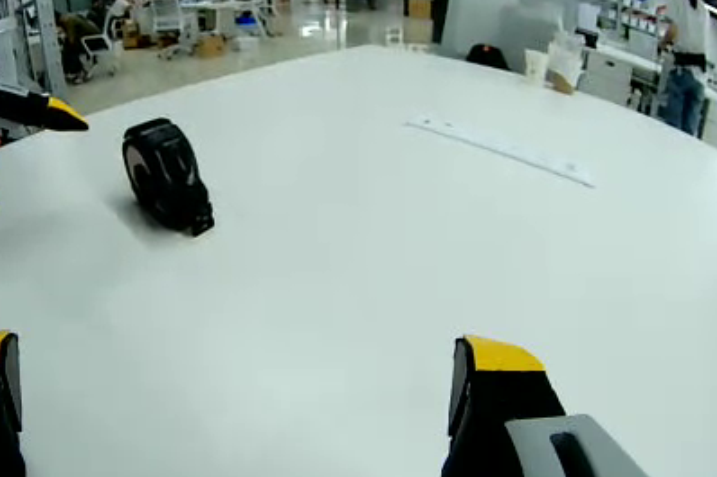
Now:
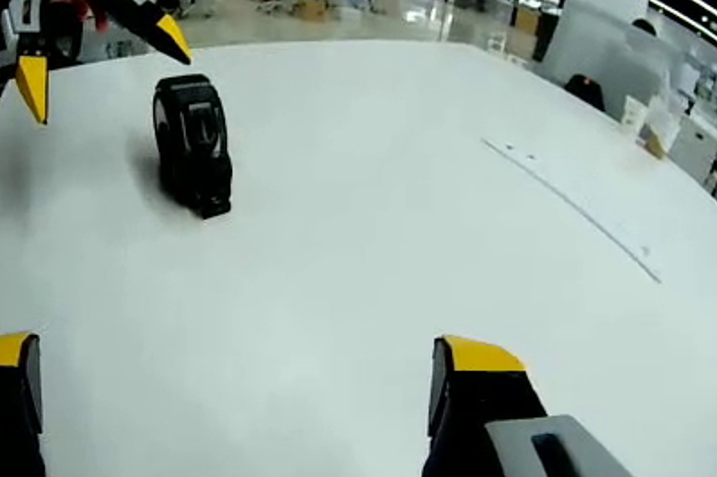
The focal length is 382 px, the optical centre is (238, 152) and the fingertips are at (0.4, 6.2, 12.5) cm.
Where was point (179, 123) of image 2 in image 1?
[156, 160]
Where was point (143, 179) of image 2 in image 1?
[126, 217]
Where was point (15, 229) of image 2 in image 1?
[21, 285]
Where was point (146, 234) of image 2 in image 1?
[150, 259]
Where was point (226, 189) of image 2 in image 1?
[207, 207]
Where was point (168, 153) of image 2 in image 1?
[149, 190]
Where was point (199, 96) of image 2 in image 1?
[168, 134]
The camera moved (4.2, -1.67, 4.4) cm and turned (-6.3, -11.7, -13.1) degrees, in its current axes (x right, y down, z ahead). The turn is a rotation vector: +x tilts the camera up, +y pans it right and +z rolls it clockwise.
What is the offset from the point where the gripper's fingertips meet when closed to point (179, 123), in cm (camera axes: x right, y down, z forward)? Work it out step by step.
Same point in image 1: (156, 160)
Lens distortion: small
Corrected for the turn = (156, 160) rotated by (6.3, 11.7, 13.1) degrees = (239, 109)
Shift in x = 239 − 179 = 60 px
Pixels from centre = 239 − 238 = 1 px
Depth = (focal length × move right − pixels from centre × move ahead) ÷ shift = (382 × 4.2 − 1 × 4.4) ÷ 60 = (1604.4 − 4.4) ÷ 60 = 1600 ÷ 60 = 26.7 cm
Right of the camera = (x − centre x) × depth ÷ focal length = (179 − 238) × 26.7 ÷ 382 = -4.1 cm
Down from the camera = (y − centre y) × depth ÷ focal length = (123 − 152) × 26.7 ÷ 382 = -2.0 cm
Offset = (right, down, depth) − fingertips = (-4.1, -2.0, 26.7) − (0.4, 6.2, 12.5) = (-4.5, -8.2, 14.2) cm
Would the fingertips close on that exact spot? no
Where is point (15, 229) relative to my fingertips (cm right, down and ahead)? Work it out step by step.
Same point in image 1: (21, 285)
Lens distortion: large, but it has little effect on this depth
Corrected for the turn = (21, 285) rotated by (6.3, 11.7, 13.1) degrees = (101, 192)
Shift in x = 101 − 15 = 86 px
Pixels from centre = 101 − 238 = -137 px
Depth = (focal length × move right − pixels from centre × move ahead) ÷ shift = (382 × 4.2 − (-137) × 4.4) ÷ 86 = (1604.4 − (-602.8)) ÷ 86 = 2207.2 ÷ 86 = 25.7 cm
Right of the camera ≈ -17.4 cm
Down from the camera ≈ 6.0 cm
Offset = (right, down, depth) − fingertips = (-17.4, 6.0, 25.7) − (0.4, 6.2, 12.5) = (-17.8, -0.2, 13.2) cm
Would the fingertips close on that exact spot? no
